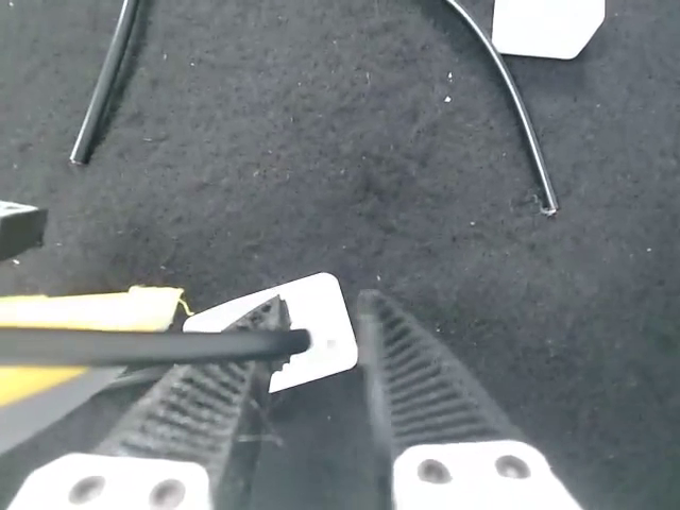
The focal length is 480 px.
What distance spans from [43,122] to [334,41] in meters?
0.108

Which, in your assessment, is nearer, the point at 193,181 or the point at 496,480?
the point at 496,480

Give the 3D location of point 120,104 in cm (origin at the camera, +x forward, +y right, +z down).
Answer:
(17.3, -7.6, -5.2)

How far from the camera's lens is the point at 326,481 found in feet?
0.518

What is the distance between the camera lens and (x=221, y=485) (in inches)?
3.01

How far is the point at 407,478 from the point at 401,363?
3.1cm

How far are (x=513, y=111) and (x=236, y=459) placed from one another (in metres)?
0.143

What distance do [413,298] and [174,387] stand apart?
0.298ft

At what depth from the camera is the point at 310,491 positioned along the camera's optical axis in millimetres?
158

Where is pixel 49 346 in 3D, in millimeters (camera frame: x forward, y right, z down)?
(76, -45, 15)

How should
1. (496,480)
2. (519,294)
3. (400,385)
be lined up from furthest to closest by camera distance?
(519,294) > (400,385) > (496,480)

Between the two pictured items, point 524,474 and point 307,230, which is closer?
point 524,474

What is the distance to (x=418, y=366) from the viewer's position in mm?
102

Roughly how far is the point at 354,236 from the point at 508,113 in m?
0.069

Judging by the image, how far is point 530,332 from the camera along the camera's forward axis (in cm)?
16.0

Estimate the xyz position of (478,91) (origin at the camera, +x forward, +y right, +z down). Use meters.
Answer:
(0.169, 0.050, -0.055)

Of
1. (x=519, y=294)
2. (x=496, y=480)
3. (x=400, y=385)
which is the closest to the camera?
(x=496, y=480)

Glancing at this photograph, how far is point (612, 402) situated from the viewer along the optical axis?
0.156 metres

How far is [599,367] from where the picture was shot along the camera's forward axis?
0.158 metres

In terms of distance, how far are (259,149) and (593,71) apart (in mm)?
120

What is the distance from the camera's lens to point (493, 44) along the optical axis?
16.7cm

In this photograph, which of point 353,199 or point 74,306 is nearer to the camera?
point 74,306

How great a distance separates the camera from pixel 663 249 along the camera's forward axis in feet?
0.529
